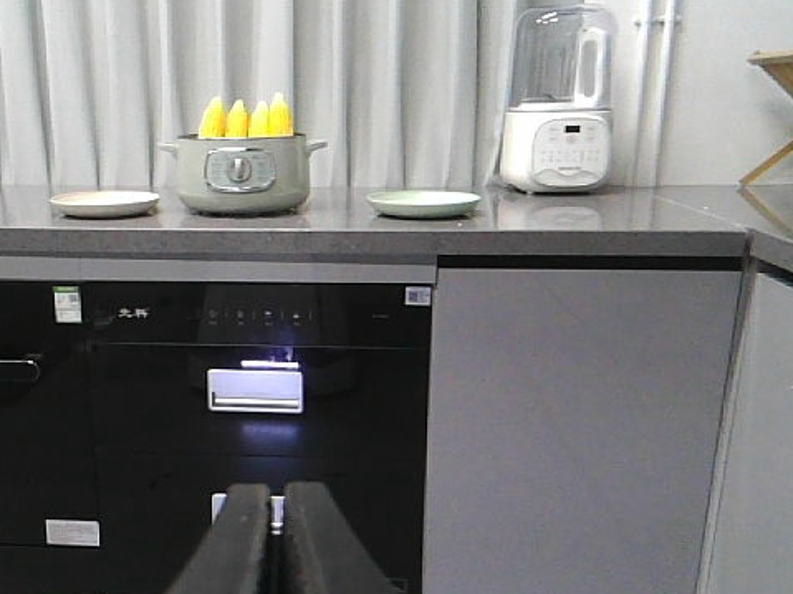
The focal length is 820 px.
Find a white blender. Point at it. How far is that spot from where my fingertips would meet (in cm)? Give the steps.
Where the fingertips would meet: at (282, 546), depth ~ 12.0 cm
White blender: at (557, 103), depth ~ 167.6 cm
Ahead = object depth - fingertip depth = 167.6 - 12.0 = 155.6 cm
Right of the fingertips ~ 55.6 cm
Down from the fingertips ~ -51.2 cm
Distance = sqrt(ahead**2 + right**2 + down**2) = sqrt(155.6**2 + 55.6**2 + (-51.2)**2) = 173.0 cm
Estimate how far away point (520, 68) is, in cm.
178.7
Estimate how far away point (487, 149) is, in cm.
187.0
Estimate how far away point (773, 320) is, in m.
1.19
